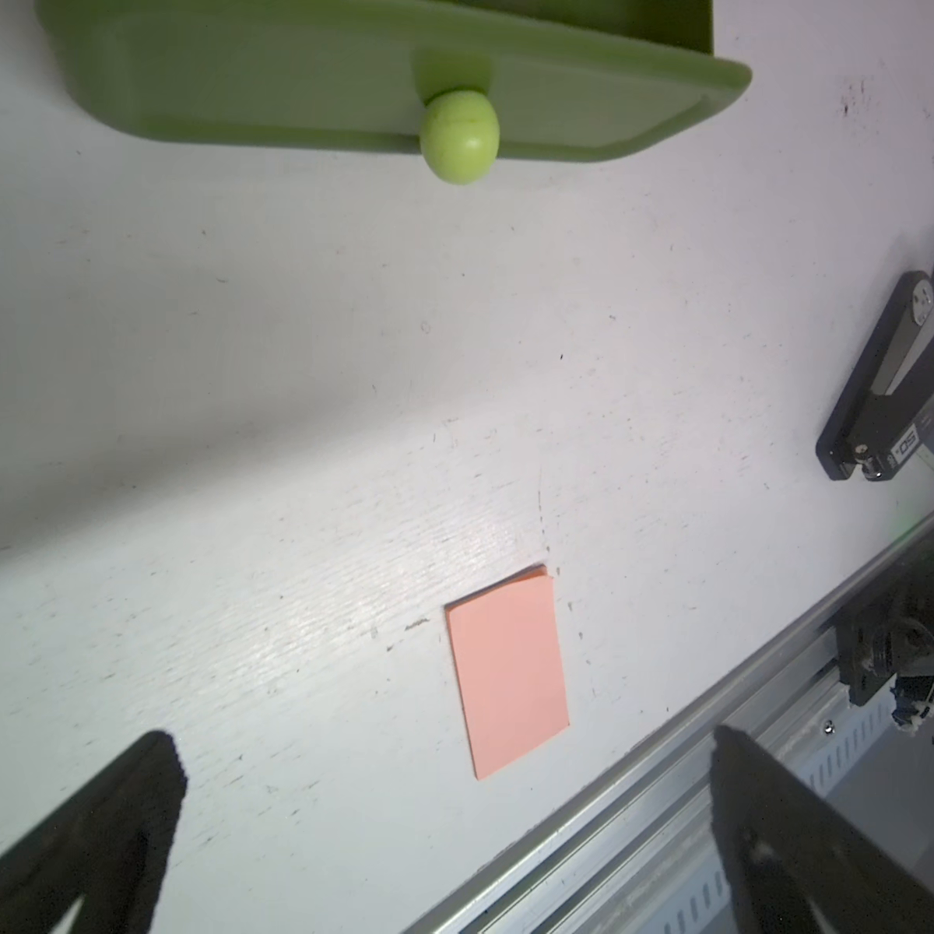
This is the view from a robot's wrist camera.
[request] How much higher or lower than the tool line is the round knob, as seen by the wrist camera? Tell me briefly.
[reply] Target offset 9.9 cm up.
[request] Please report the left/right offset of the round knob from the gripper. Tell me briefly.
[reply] 0.2 cm to the right.
